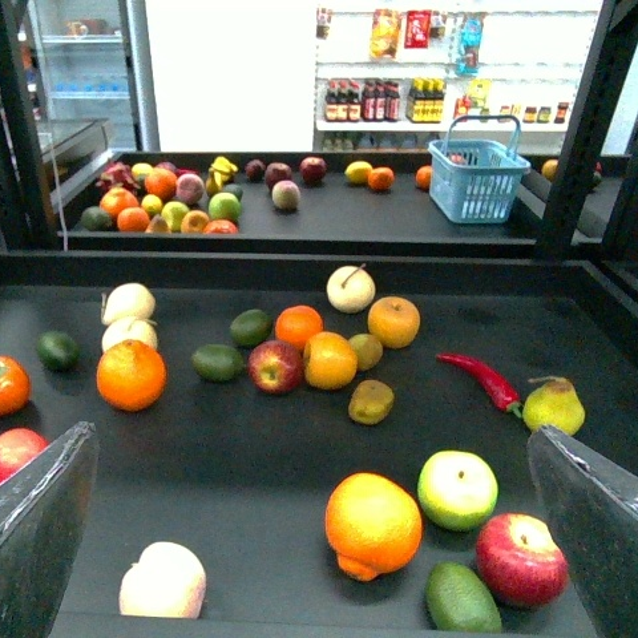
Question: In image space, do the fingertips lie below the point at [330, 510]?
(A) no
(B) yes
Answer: (A)

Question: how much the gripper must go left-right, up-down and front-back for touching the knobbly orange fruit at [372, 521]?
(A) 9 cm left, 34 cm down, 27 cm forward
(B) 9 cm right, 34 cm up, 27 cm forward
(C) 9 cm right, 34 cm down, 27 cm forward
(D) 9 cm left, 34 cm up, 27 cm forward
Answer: (C)

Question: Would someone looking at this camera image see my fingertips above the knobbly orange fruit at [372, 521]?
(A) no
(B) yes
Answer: (B)

